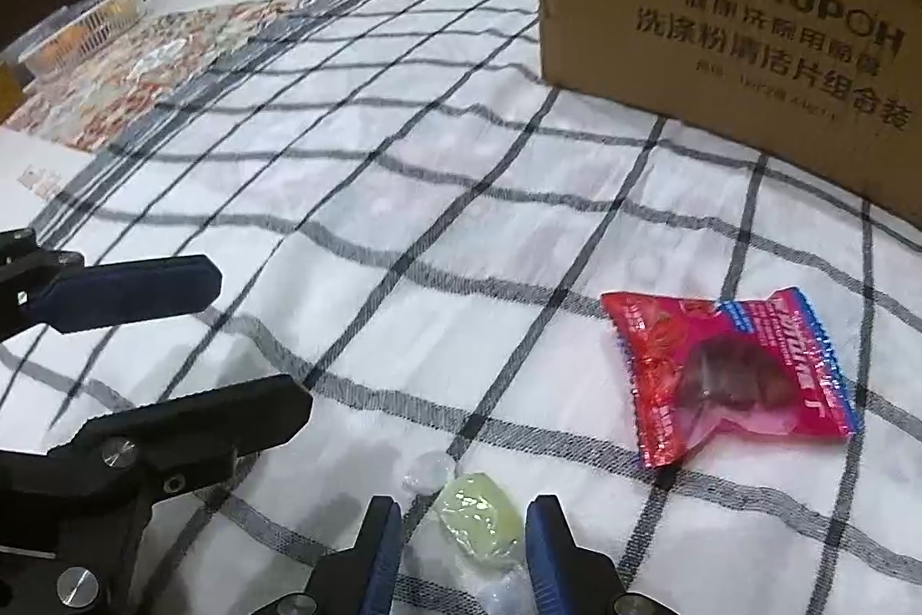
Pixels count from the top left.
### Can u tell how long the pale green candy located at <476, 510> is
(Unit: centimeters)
2.8 centimeters.

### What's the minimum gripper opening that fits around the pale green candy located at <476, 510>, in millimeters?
18 millimeters.

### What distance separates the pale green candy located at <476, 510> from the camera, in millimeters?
136 millimeters.

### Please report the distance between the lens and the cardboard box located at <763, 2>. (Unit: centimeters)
14.4 centimeters.

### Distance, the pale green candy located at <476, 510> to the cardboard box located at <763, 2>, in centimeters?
22.6 centimeters.

